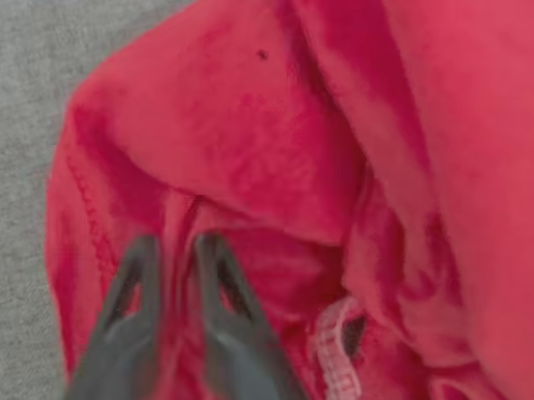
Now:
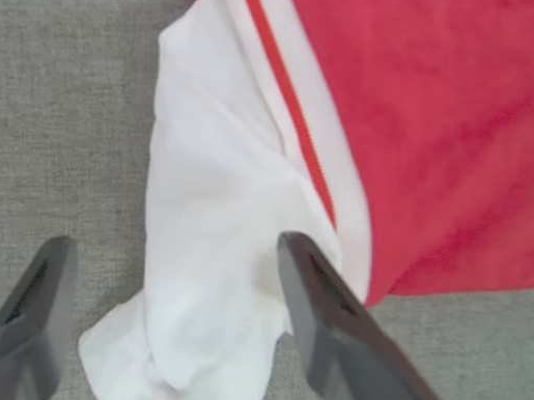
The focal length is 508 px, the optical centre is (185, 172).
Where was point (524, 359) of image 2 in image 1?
out of view
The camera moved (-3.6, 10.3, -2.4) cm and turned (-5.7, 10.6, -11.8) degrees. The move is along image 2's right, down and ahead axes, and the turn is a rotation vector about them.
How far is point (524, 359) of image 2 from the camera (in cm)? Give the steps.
In image 1: out of view, so can't triangulate
Depth ≈ 19.7 cm
